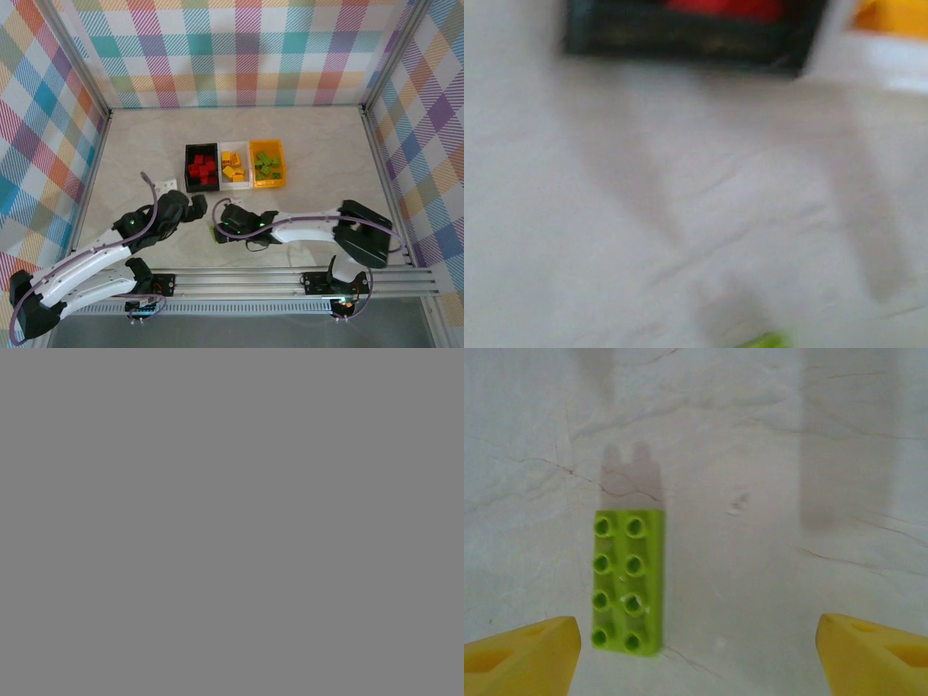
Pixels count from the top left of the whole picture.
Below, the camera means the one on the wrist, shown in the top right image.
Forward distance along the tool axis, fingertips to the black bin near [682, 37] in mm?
162
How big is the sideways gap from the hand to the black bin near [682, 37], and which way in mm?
left by 8
